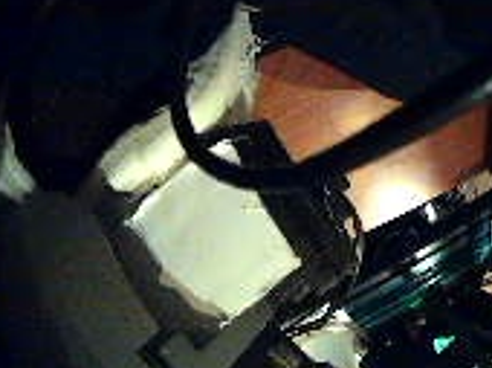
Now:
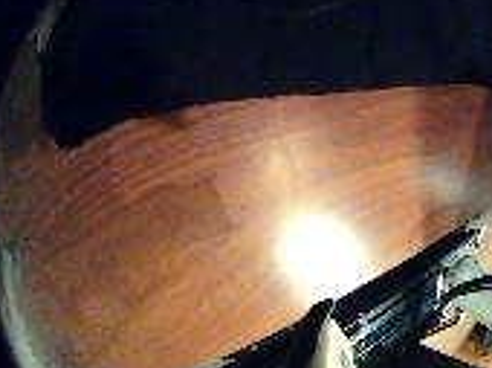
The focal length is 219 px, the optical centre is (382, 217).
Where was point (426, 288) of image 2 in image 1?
[481, 230]
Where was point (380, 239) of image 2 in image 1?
[410, 173]
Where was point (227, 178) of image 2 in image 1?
[299, 140]
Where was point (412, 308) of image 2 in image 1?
[468, 248]
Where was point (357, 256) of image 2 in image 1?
[393, 186]
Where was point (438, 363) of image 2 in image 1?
out of view
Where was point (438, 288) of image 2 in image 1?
out of view
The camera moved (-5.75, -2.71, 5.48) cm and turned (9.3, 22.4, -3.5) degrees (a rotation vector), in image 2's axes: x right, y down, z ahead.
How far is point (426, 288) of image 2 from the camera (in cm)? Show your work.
Same point in image 1: (481, 230)
Lens distortion: too large to triangulate
Depth by eye ~ 37.8 cm
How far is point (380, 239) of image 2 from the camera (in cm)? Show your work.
Same point in image 1: (410, 173)
Lens distortion: small
Without the rotation = (410, 173) rotated by (-9.3, -22.4, 3.5) degrees = (325, 208)
Disparity in x = 325 - 380 = -55 px
Pixels from centre = 325 - 382 = -57 px
Depth = (focal length * move right - pixels from centre * move ahead) / disparity = (219 * (-5.75) - (-57) * 5.48) / (-55) = (-1259.25 - (-312.36)) / (-55) = -946.89 / (-55) = 17.2 cm
